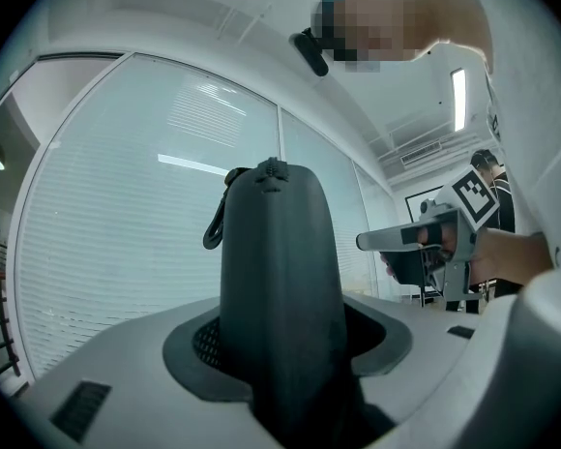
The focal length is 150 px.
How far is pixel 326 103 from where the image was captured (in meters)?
1.684

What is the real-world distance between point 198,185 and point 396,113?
10.548ft

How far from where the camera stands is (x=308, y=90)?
56.10 inches

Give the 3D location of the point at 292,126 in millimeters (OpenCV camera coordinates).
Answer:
(81, -736, 968)

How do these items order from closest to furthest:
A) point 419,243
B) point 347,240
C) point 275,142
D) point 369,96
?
point 419,243 → point 275,142 → point 347,240 → point 369,96

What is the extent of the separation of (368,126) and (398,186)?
1.756 metres

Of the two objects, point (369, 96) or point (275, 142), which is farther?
point (369, 96)

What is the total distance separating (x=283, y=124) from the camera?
90.7cm

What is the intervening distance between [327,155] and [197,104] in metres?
1.041

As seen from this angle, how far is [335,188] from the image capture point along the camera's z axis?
110.5 centimetres

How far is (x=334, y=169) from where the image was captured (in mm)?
1188

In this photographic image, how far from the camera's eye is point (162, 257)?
0.370 m

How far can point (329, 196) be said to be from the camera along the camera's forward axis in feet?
3.336

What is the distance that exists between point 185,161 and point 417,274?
2.317 ft

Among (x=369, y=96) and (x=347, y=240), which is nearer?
(x=347, y=240)

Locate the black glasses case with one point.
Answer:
(280, 288)

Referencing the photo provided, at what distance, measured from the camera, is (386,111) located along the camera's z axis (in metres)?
1.766

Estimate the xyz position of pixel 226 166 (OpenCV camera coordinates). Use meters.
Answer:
(-0.229, -0.242, 0.579)
